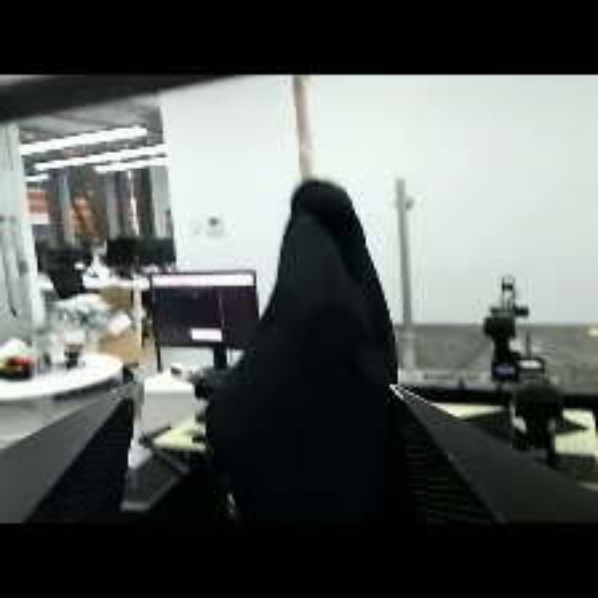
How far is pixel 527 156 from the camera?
2819mm

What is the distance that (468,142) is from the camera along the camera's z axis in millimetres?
2866

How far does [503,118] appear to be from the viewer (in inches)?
111.11

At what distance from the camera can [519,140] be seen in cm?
281.8

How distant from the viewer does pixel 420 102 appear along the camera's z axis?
2.891 m

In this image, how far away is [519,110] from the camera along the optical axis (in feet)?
9.196

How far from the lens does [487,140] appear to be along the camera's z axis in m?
2.847
